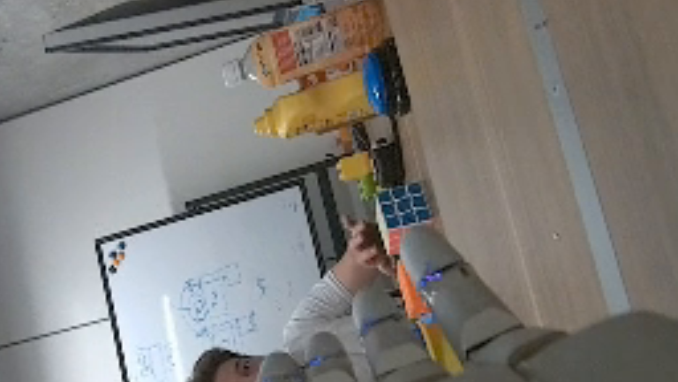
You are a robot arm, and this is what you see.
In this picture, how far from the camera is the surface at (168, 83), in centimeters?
240.5 cm
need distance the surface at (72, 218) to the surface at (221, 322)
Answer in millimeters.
827 mm
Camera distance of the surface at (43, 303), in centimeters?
220.0 cm
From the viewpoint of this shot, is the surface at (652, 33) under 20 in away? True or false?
true
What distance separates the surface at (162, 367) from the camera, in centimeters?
193.4 cm
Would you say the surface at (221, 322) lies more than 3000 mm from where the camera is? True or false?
false
